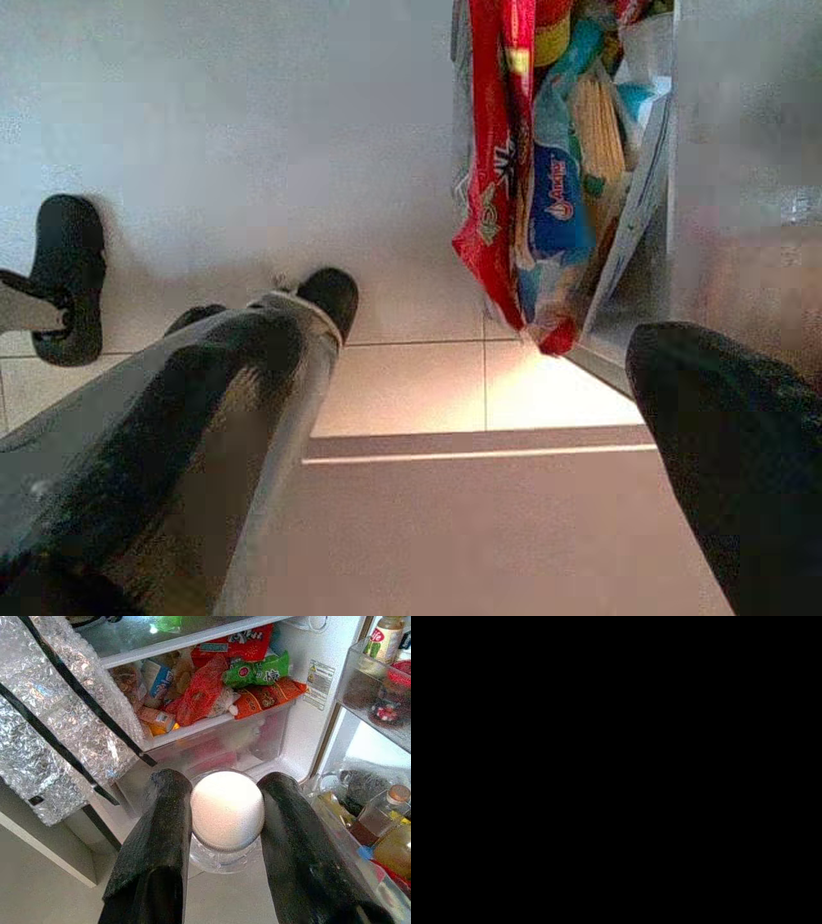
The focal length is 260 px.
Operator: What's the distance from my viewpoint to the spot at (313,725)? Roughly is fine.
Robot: roughly 64 centimeters
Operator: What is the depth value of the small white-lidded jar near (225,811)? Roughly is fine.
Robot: roughly 9 centimeters
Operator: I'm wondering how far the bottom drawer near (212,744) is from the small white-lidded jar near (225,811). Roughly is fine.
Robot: roughly 56 centimeters
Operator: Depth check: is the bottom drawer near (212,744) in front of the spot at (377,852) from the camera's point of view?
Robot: no
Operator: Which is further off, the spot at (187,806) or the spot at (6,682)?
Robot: the spot at (6,682)
